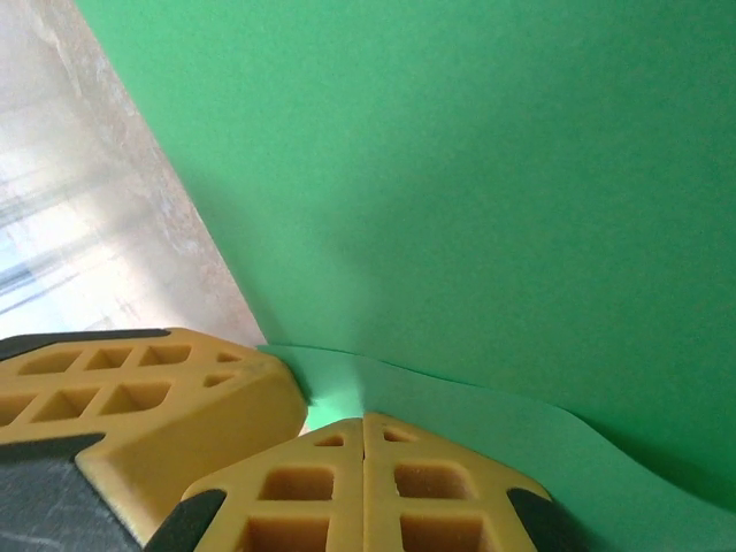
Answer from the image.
How much left-right adjustment before the fingers are lined up with the green paper at <637, 512>? In centimetres, please. No need to be exact.
right 3 cm
What lateral and vertical jog brings the TCP onto the line toward the green sheet at <474, 192>? In centimetres, please. No need to be exact.
right 1 cm, then up 6 cm
